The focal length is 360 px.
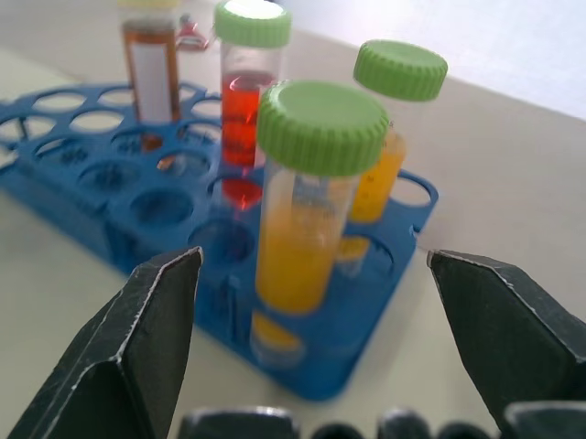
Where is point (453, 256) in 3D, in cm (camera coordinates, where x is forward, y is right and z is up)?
(9.1, 4.2, -0.9)

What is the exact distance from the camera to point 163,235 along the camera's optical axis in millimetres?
152

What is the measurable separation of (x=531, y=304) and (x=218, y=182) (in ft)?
0.50

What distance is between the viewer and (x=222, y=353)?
0.16 m

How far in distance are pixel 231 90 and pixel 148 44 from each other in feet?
0.19

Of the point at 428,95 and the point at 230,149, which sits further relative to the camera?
the point at 230,149

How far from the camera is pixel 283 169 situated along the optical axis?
98 millimetres

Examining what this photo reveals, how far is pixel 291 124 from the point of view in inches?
3.48

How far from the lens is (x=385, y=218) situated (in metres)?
0.18

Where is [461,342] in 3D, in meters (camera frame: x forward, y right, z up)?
(0.086, 0.041, -0.029)

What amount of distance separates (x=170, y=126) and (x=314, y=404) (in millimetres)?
173

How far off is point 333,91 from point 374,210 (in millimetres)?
83

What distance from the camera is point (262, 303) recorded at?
5.36 inches

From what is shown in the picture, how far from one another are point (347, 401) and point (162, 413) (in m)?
0.10

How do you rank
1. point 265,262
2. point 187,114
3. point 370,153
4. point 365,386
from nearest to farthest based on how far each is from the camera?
point 370,153, point 265,262, point 365,386, point 187,114

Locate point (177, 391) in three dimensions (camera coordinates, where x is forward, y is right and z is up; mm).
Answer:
(76, -24, -37)

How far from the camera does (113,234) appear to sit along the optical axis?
0.17 meters

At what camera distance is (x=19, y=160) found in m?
0.18

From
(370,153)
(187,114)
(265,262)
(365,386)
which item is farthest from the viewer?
(187,114)

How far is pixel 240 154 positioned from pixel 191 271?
115 mm

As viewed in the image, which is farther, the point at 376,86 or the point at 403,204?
the point at 403,204

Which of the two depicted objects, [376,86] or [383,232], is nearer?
[376,86]

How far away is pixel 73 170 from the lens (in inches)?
7.01
